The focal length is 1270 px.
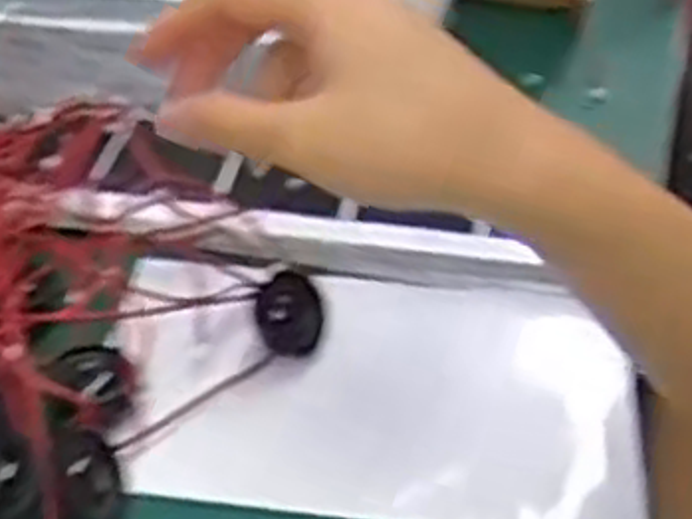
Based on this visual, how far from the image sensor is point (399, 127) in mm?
335

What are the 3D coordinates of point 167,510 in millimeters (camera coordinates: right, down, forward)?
(-55, 77, 390)

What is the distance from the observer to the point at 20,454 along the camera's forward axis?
373mm

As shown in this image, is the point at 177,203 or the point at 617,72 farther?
the point at 617,72

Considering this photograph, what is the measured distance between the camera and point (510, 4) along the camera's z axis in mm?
677

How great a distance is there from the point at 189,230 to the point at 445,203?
0.16 meters

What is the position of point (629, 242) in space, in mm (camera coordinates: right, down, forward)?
(76, -5, 348)

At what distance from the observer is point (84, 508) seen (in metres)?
0.37

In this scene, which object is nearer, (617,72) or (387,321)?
(387,321)

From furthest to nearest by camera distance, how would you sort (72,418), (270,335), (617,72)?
(617,72) > (270,335) > (72,418)

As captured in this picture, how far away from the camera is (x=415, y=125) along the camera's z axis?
33.4 cm

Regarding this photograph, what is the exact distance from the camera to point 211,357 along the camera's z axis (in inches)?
17.25

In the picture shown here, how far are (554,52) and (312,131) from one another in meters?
0.38

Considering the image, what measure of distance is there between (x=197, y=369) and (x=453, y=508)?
0.327 feet

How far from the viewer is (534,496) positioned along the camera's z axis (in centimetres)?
41.3

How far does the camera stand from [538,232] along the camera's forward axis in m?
0.35

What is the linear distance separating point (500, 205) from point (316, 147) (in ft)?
0.17

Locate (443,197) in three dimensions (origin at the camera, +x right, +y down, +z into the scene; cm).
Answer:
(2.6, -1.7, 34.7)

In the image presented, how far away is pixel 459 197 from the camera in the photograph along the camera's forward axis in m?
0.34

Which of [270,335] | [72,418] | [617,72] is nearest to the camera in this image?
[72,418]

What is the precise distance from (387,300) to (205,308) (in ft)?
0.25

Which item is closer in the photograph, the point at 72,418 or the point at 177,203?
the point at 72,418

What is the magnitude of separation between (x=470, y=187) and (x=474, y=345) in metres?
0.14
